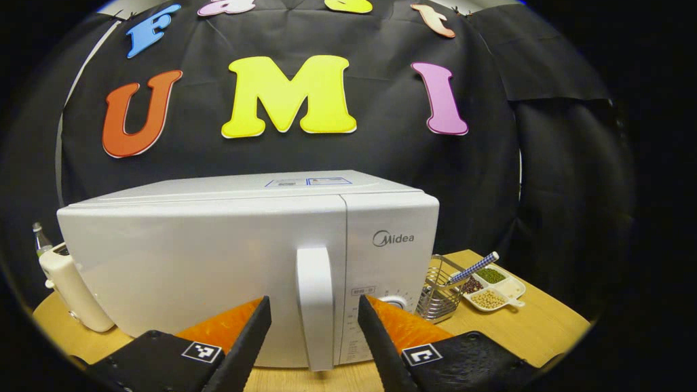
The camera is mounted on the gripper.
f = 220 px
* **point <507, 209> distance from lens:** 60.7 cm
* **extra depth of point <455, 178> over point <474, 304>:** 31.7 cm
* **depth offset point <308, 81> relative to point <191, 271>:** 39.0 cm
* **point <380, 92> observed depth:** 55.7 cm
